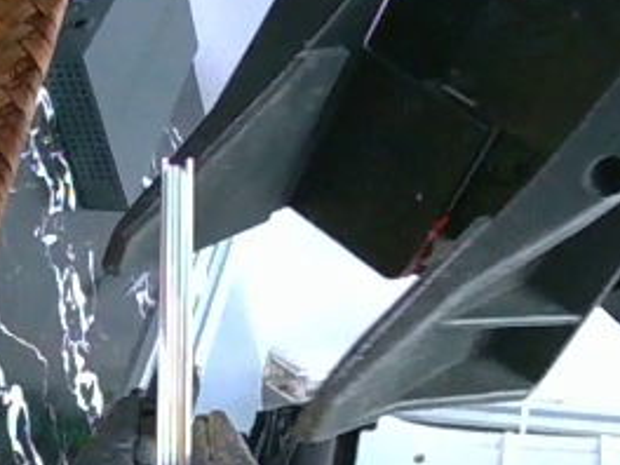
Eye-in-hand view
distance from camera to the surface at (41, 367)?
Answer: 500 mm.
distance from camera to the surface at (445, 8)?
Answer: 253 mm.
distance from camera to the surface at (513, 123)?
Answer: 247 mm.
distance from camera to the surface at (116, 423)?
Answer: 125 mm.
